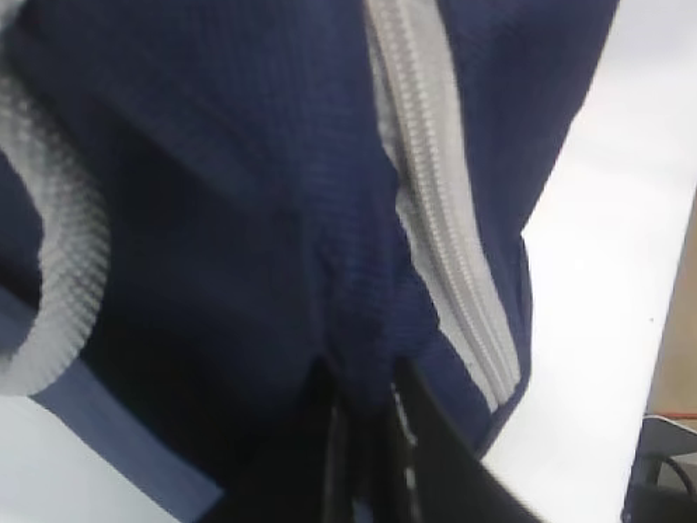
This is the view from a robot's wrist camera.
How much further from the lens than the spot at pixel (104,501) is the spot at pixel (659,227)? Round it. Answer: Just about 6 centimetres.
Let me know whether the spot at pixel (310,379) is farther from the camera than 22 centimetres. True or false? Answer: False
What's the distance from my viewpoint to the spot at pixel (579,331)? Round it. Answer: It's roughly 32 centimetres from the lens.
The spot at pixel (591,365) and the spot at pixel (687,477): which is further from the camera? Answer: The spot at pixel (687,477) is farther.
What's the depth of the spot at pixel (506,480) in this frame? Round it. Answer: Estimated at 29 centimetres.
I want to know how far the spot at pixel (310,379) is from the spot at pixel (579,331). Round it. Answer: Roughly 24 centimetres.
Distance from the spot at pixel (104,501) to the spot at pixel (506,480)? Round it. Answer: Straight line: 16 centimetres.
